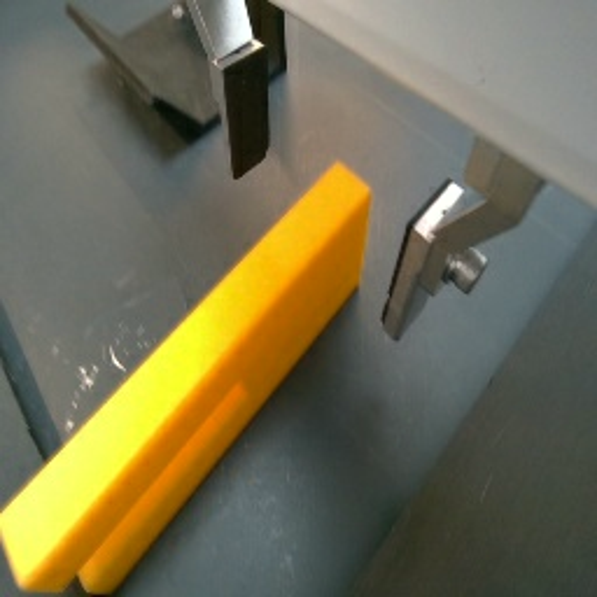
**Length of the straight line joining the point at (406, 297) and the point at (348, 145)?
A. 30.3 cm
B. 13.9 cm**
B. 13.9 cm

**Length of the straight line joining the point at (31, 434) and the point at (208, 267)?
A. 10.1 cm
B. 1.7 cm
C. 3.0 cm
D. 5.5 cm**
A. 10.1 cm

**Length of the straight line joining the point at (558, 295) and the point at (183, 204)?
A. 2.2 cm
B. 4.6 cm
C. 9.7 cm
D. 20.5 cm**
D. 20.5 cm

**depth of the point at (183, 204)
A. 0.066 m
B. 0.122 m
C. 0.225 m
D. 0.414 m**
C. 0.225 m

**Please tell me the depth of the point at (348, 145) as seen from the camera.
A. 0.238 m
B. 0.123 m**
A. 0.238 m

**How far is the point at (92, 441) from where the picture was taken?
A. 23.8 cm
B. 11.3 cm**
B. 11.3 cm

